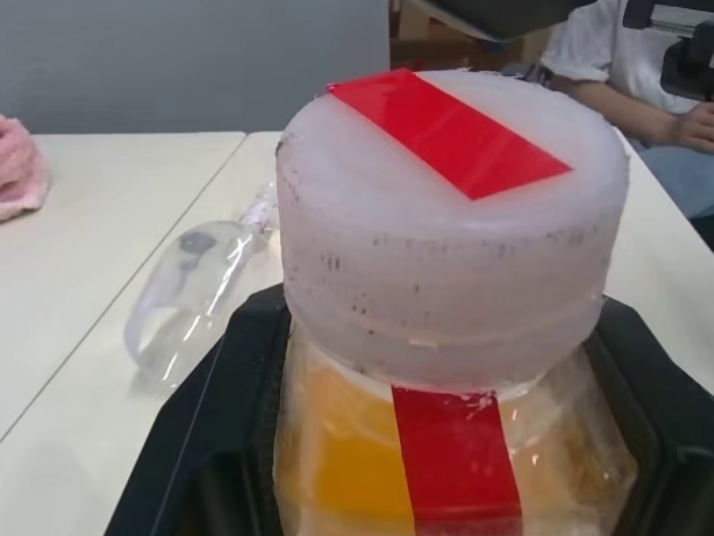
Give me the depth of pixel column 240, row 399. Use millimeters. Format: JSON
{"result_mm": 63}
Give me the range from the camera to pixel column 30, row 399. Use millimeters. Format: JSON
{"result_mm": 286}
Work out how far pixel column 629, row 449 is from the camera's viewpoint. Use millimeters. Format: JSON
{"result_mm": 61}
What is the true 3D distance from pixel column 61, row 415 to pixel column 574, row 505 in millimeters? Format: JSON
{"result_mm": 280}
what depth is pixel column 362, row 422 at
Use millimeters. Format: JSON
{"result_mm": 61}
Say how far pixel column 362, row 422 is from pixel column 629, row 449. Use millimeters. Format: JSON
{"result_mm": 30}
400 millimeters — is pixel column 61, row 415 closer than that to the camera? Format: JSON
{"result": true}
